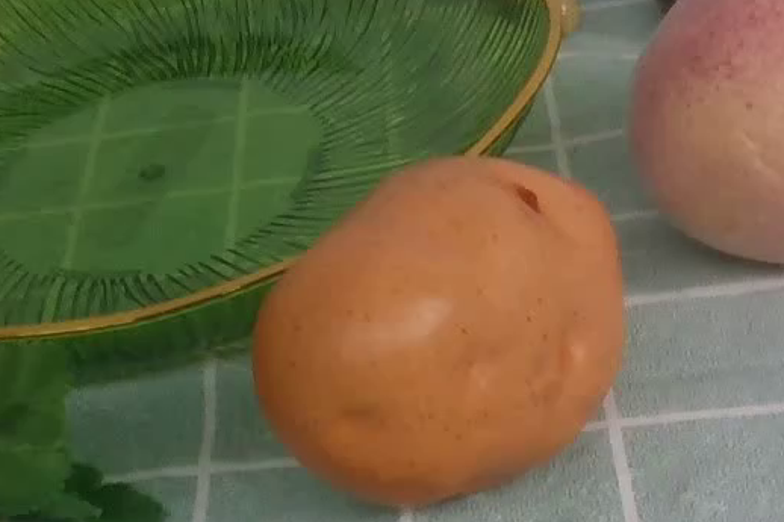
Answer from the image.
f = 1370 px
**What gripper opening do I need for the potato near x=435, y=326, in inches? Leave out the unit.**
3.4

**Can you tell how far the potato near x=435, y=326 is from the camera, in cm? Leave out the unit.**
26.1

